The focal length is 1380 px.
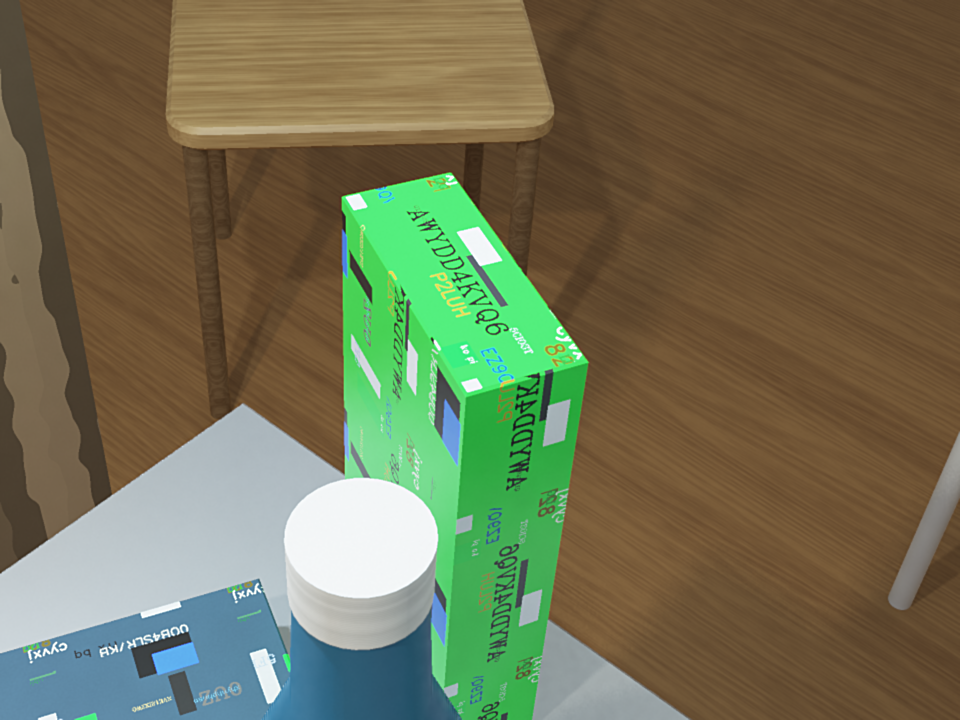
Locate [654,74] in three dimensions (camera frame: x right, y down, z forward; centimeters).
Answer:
(31.8, -52.0, 251.6)

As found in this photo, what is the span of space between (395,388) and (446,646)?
0.09 m

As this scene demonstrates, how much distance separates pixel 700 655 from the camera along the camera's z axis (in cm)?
160.2

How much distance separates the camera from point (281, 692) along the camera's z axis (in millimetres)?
316

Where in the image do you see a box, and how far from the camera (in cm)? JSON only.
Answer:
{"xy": [462, 424], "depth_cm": 37.3}

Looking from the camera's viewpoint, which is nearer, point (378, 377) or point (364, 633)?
point (364, 633)

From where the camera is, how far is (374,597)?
0.26m

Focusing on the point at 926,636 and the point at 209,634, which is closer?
the point at 209,634

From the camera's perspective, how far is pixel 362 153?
7.492 ft

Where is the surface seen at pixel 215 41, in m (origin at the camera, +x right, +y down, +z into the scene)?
(-0.315, -0.379, 1.643)

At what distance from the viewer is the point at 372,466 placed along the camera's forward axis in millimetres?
473

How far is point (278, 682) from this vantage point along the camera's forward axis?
478 mm

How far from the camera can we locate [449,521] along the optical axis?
1.334 feet

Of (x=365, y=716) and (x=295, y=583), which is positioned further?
(x=365, y=716)

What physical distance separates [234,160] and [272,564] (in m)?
1.77

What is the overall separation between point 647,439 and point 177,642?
4.596 ft

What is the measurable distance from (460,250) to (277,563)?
199 millimetres

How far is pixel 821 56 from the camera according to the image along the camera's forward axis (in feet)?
8.52
